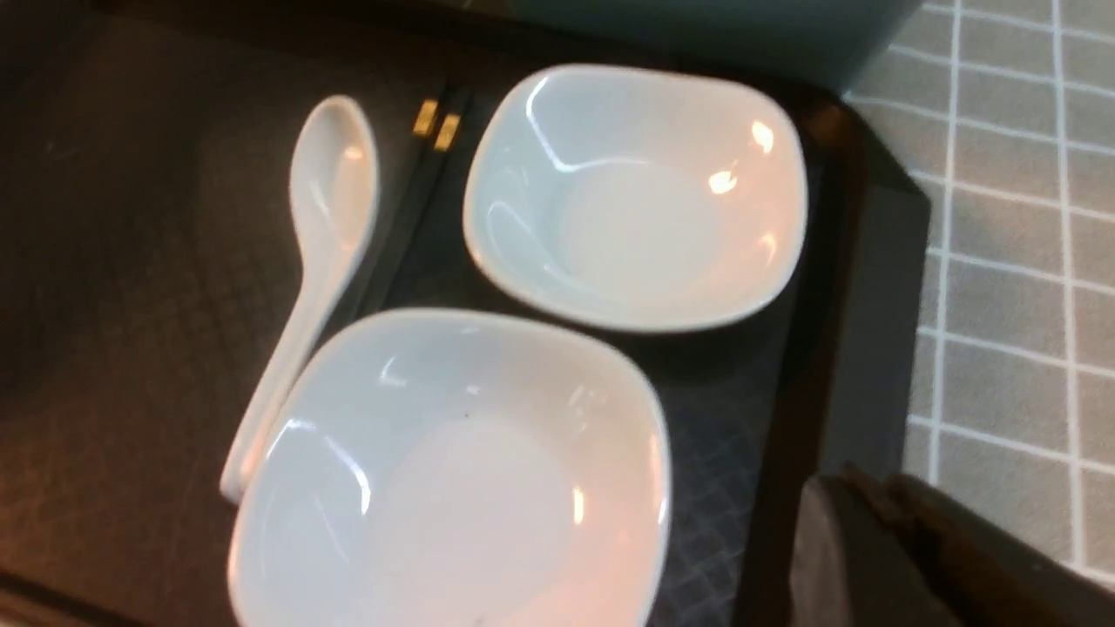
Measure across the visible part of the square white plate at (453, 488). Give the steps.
Real size ≈ 13.0 cm
Edge pixels: (260, 467), (669, 467)
Apparent size = 669 - 260 = 409 px
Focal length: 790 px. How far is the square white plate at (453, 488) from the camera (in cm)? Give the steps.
Depth = focal length × real size / apparent size = 790 × 13.0 / 409 = 25.1 cm
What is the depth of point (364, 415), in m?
0.277
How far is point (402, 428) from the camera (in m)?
0.283
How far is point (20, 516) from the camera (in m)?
0.274
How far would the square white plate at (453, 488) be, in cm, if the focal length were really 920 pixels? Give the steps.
Depth = focal length × real size / apparent size = 920 × 13.0 / 409 = 29.2 cm
